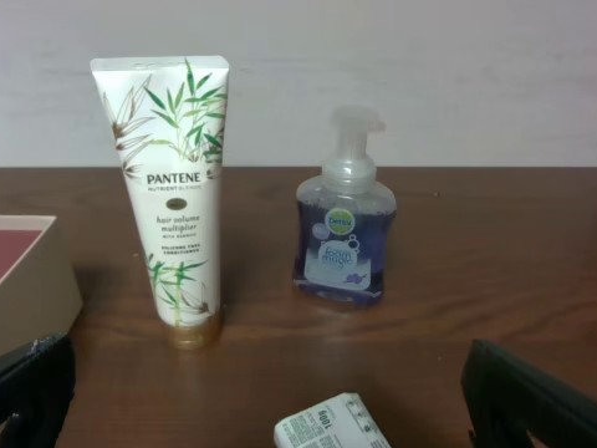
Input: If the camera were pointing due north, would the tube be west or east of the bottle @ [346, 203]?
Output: West.
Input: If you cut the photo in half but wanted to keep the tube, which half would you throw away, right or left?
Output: Right.
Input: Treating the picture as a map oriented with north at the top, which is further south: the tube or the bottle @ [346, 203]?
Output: The bottle.
